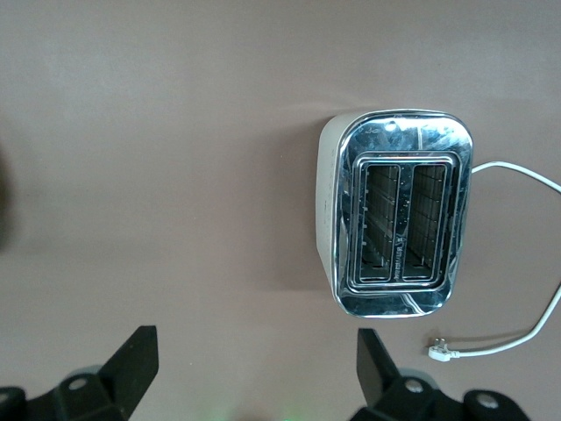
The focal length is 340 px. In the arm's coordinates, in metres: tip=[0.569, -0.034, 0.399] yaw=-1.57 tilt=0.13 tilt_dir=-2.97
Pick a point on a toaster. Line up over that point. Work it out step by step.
Toaster: pixel (394, 210)
Where the gripper would land: (268, 189)
Error right in the picture ≈ 0.145 m
Error up in the picture ≈ 0.006 m (measured parallel to the ground, though from here the point appears below the landing spot)
Picture right, in the arm's axes = (cos(yaw), sin(yaw)) = (cos(-1.57), sin(-1.57)) = (0.001, -1.000)
Picture up, in the arm's axes = (-sin(yaw), cos(yaw)) = (1.000, 0.001)
Move = error right × picture right + error up × picture up = 0.145 × (0.001, -1.000) + 0.006 × (1.000, 0.001) = (0.006, -0.145) m
New position = tip + move = (0.569, -0.034) + (0.006, -0.145) = (0.575, -0.179) m
Distance to move = √(0.006² + (-0.145)²) = 0.145 m
Lined up before moving (within 0.02 m)? 0.145 ≥ 0.02, so no
